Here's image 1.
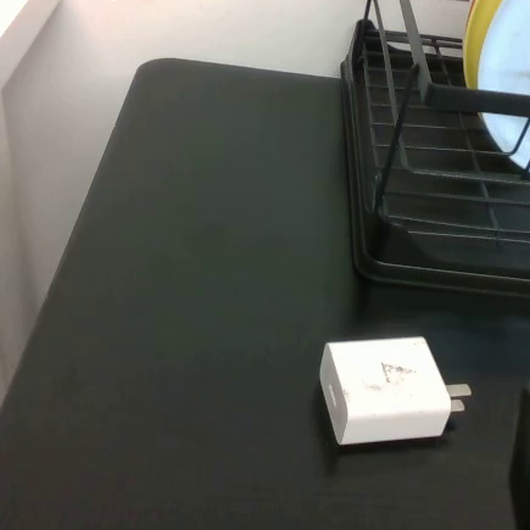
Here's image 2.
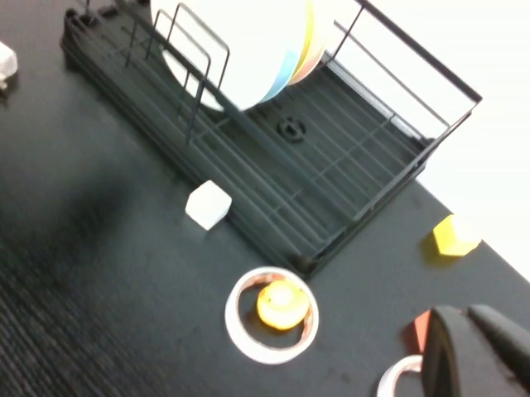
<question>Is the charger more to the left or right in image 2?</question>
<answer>left</answer>
